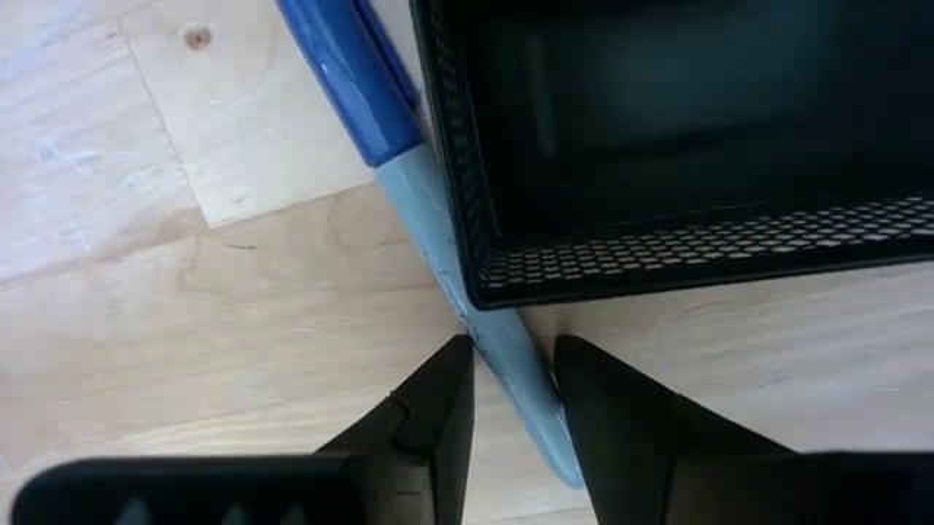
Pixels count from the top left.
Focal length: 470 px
Input: vertical distance from gripper axis to the blue pen at 352,73 (end-effector frame)?
Output: 59 millimeters up.
Input: Depth of the blue pen at 352,73 from the viewer?
Output: 87 millimeters.
Input: Lateral offset direction of the blue pen at 352,73 relative to the TCP: left or right?
Output: Left.
